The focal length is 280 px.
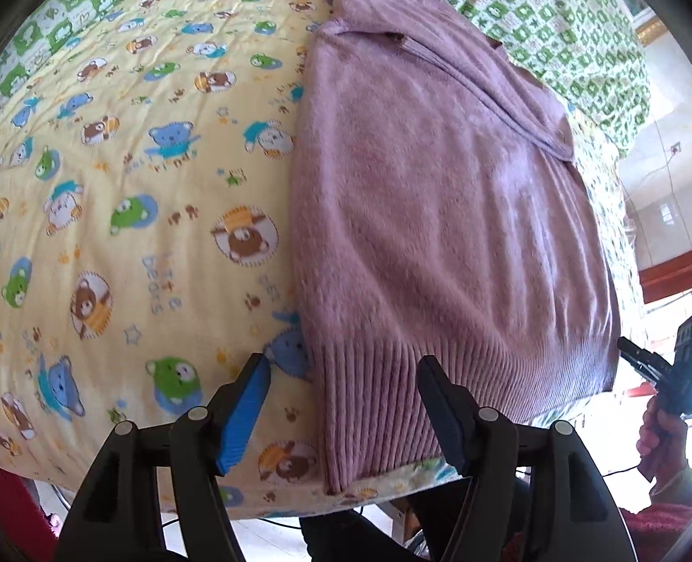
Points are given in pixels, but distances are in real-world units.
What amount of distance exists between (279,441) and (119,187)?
153 mm

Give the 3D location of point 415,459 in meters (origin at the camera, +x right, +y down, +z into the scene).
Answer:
(0.039, 0.100, 0.129)

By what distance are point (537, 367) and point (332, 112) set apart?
23.6cm

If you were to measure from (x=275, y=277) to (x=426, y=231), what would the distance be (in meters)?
0.091

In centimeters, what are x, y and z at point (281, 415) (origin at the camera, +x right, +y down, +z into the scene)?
(-2.9, 6.0, 11.2)

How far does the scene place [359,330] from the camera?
4.60 inches

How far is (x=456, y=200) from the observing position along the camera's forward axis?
0.184 m

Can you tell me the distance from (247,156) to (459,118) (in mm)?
211

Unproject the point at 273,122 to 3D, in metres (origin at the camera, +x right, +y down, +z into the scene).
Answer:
(-0.046, -0.102, 0.153)

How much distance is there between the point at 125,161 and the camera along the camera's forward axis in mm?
109

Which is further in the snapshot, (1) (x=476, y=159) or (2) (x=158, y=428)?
(1) (x=476, y=159)

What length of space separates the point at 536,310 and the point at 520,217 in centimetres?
8.9

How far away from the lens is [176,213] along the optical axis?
11.6cm

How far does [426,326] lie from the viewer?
13.7cm

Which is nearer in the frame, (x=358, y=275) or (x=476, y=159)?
(x=358, y=275)

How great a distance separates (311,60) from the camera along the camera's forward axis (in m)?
0.173

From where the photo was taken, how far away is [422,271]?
14.4cm

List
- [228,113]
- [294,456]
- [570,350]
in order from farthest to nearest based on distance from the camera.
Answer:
[570,350]
[228,113]
[294,456]

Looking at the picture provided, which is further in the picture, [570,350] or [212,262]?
[570,350]

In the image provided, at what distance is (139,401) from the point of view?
0.088m

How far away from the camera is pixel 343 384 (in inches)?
4.35

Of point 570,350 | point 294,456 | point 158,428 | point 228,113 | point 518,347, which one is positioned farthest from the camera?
point 570,350

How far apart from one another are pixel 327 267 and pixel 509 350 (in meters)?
0.132
